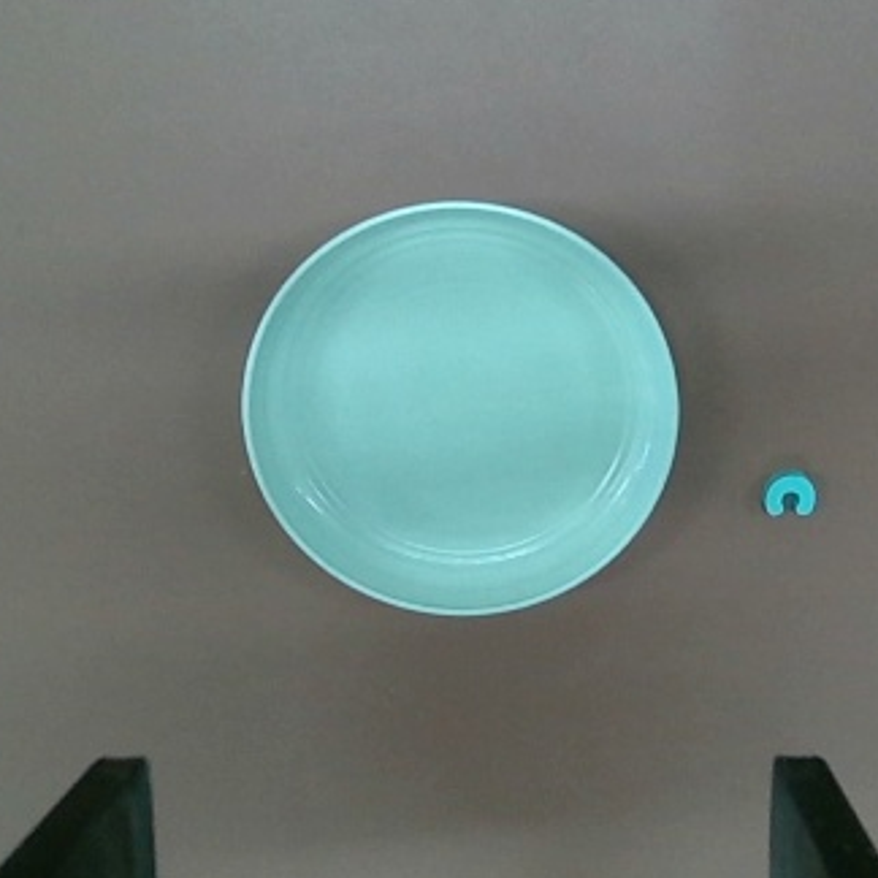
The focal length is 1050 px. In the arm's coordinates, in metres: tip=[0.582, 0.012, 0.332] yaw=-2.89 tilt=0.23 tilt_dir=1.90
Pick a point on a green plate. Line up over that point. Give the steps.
Green plate: at (459, 405)
Spot straight below the gripper: (493, 294)
Offset right in the image ≈ -0.018 m
Offset up in the image ≈ -0.052 m
Image right, in the arm's axes = (cos(yaw), sin(yaw)) = (cos(-2.89), sin(-2.89)) = (-0.969, -0.249)
Image up, in the arm's axes = (-sin(yaw), cos(yaw)) = (0.249, -0.969)
Move = offset right × image right + offset up × image up = -0.018 × (-0.969, -0.249) + (-0.052) × (0.249, -0.969) = (0.004, 0.055) m
Goal = tip + move = (0.582, 0.012) + (0.004, 0.055) = (0.586, 0.067) m
Length of the move = √(0.004² + 0.055²) = 0.055 m
Already lined up (within 0.02 m)? 0.055 ≥ 0.02, so no
